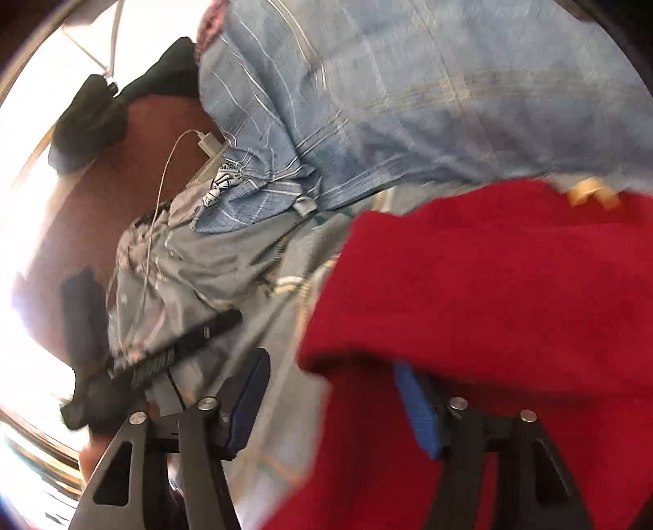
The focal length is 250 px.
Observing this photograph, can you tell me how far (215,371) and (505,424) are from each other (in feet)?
0.98

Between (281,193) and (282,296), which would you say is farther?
(281,193)

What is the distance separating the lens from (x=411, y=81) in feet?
0.60

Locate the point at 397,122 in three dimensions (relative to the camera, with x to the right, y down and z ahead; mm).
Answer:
(77, -181, 223)

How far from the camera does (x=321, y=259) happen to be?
0.29m

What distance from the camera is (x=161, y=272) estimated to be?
342 millimetres

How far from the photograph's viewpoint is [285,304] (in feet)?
0.96

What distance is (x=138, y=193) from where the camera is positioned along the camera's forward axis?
439 millimetres

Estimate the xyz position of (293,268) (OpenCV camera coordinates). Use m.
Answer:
(-0.042, -0.024, 0.309)

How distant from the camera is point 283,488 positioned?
6.57 inches

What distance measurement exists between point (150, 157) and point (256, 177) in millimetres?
342

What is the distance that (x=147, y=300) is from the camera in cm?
31.7

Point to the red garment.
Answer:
(489, 285)

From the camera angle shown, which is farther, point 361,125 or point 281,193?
point 281,193

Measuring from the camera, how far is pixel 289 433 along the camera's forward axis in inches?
7.72

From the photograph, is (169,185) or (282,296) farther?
(169,185)

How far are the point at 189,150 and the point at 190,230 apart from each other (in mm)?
281

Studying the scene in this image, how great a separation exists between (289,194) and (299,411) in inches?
12.28
